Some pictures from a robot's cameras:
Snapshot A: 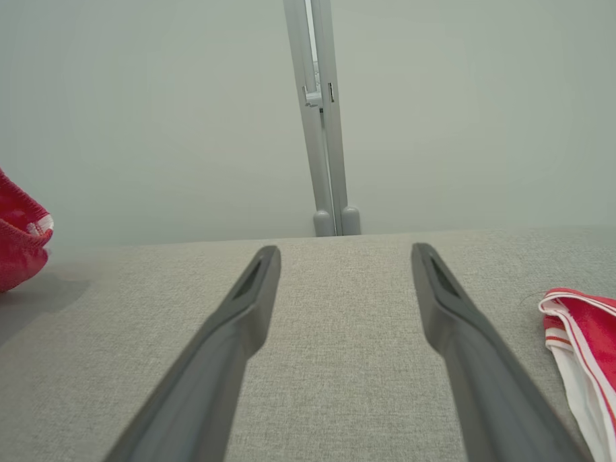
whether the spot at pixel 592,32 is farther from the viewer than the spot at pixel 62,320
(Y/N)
Y

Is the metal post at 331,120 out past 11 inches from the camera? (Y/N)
Y

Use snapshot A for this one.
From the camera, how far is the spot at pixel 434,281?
3.5 inches

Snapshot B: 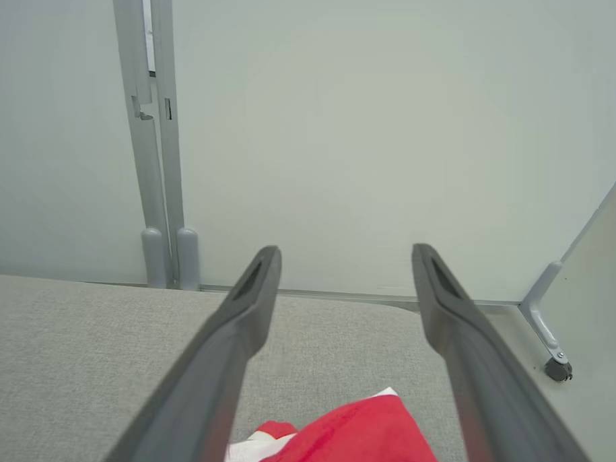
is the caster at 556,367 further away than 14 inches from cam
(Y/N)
Y

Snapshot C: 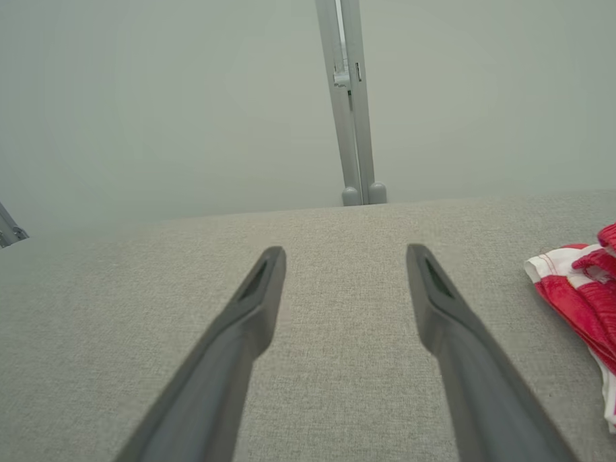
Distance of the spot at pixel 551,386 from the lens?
7.6 inches

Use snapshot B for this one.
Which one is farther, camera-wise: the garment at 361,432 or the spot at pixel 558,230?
The spot at pixel 558,230

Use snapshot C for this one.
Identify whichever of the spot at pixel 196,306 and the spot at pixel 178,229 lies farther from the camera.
The spot at pixel 178,229

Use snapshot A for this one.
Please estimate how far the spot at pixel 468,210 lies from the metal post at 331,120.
13.6 inches

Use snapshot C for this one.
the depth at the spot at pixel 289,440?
8.0 inches

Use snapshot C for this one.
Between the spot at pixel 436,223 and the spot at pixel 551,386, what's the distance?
7.8 inches

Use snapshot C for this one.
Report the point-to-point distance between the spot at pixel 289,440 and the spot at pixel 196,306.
6.4 inches

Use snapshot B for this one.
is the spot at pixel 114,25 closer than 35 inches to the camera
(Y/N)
Y

